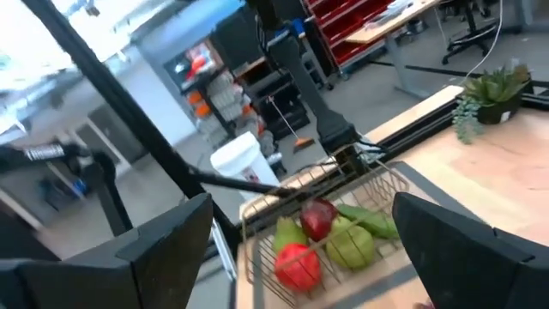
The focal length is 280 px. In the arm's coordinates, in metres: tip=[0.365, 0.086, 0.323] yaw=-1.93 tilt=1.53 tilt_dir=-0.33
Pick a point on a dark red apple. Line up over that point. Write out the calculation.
Dark red apple: at (319, 210)
Going straight down, the gripper lands: below the image
Gap right in the image ≈ -0.072 m
Gap up in the image ≈ 0.357 m
Image right, in the arm's axes = (cos(yaw), sin(yaw)) = (cos(-1.93), sin(-1.93)) = (-0.352, -0.936)
Image up, in the arm's axes = (-sin(yaw), cos(yaw)) = (0.936, -0.352)
Move = gap right · image right + gap up · image up = -0.072 · (-0.352, -0.936) + 0.357 · (0.936, -0.352) = (0.359, -0.058) m
New position = tip + move = (0.365, 0.086) + (0.359, -0.058) = (0.724, 0.028) m
Distance to move = √(0.359² + (-0.058)²) = 0.364 m
Already lined up (within 0.02 m)? 0.364 ≥ 0.02, so no
